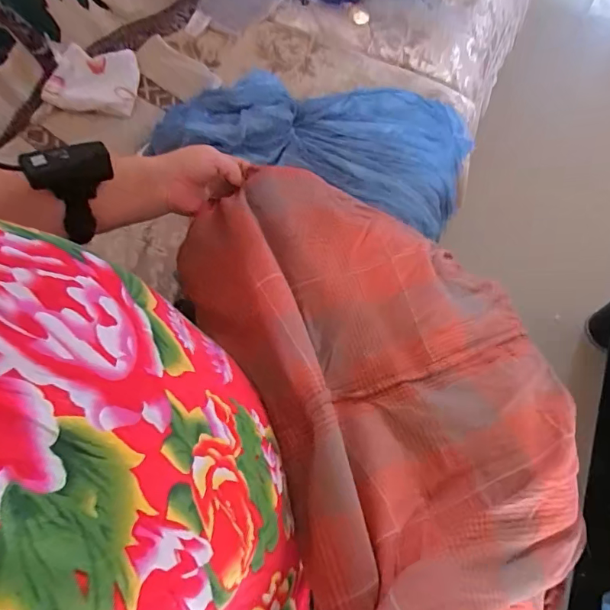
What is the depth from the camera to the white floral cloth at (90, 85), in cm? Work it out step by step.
Opposite edges: (44, 85), (137, 95)
Real span parallel to the image plane ≈ 15.0 cm
Span in pixels = √((137 - 44)² + (95 - 85)²) = 94 px
Focal length ≈ 430 px
Depth = focal length × real span / span in pixels = 430 × 15.0 / 94 = 68.6 cm
